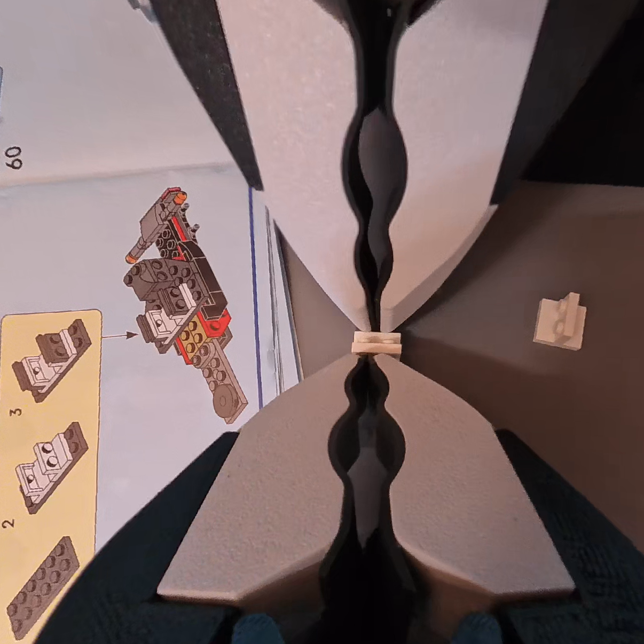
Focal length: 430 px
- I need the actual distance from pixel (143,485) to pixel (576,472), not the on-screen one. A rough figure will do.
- It comes to 14 cm.
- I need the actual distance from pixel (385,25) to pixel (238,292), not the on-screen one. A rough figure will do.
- It comes to 9 cm.
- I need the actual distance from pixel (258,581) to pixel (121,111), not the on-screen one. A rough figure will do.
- It comes to 20 cm.
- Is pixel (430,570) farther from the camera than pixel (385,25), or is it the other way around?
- Farther: pixel (385,25)
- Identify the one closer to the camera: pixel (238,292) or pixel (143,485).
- Pixel (143,485) is nearer the lens.
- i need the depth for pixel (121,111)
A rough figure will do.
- Roughly 20 cm from the viewpoint.
